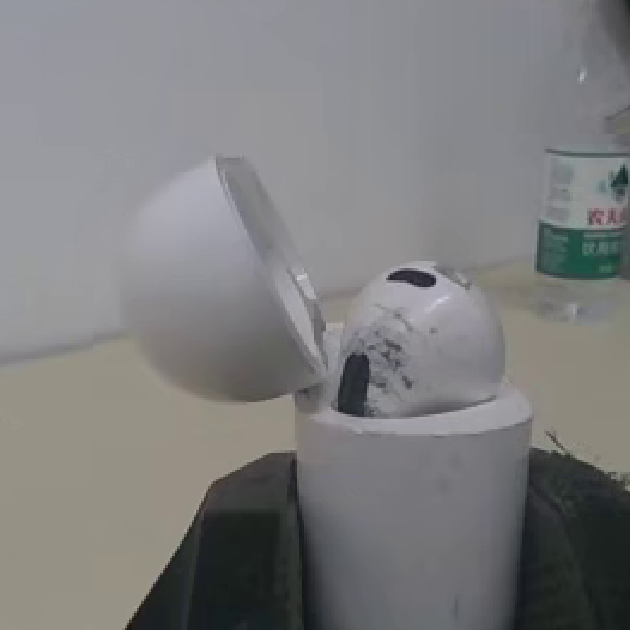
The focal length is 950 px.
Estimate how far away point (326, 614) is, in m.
0.08
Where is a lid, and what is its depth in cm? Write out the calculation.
Location: (219, 305)
Opposite edges: (161, 189), (266, 399)
Span in the image = √((266 − 161)² + (399 − 189)²) = 235 px
Actual span ≈ 1.9 cm
Distance from the camera = focal length × actual span ÷ span in the image = 950 × 1.9 ÷ 235 = 7.7 cm
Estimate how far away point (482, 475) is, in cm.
7.8
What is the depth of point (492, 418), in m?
0.08
